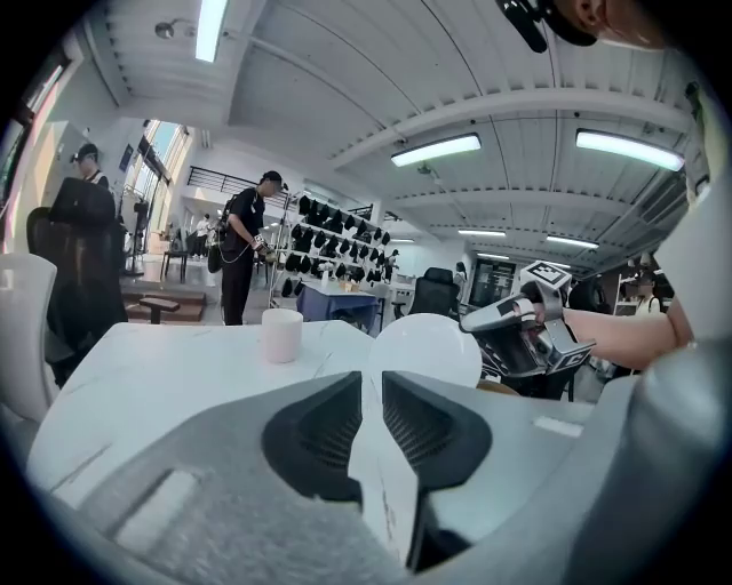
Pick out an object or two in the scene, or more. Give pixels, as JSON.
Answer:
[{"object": "person", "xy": [247, 246]}]

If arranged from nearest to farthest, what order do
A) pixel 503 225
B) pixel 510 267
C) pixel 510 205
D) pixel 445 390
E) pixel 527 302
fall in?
pixel 445 390, pixel 527 302, pixel 510 205, pixel 503 225, pixel 510 267

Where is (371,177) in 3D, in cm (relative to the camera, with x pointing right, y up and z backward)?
(5.3, 239.7, -338.1)

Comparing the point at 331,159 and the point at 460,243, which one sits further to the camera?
the point at 460,243

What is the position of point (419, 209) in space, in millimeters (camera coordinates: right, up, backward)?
(1384, 2162, -4424)

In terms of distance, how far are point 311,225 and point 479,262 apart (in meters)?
5.11

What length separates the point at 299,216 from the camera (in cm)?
241.1

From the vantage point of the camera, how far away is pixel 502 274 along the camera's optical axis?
4.53 meters

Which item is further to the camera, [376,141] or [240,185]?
[240,185]

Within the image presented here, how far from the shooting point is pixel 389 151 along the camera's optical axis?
2386 millimetres

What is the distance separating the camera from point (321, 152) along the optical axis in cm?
265.1

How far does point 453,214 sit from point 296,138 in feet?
13.09

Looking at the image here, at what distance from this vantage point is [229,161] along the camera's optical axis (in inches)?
185.87

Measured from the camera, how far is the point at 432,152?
1750mm

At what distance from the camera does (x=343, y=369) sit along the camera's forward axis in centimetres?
34.9

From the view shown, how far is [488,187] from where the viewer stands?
258.6cm

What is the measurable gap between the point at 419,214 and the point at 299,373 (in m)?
5.21

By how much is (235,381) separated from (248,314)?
8.296 feet
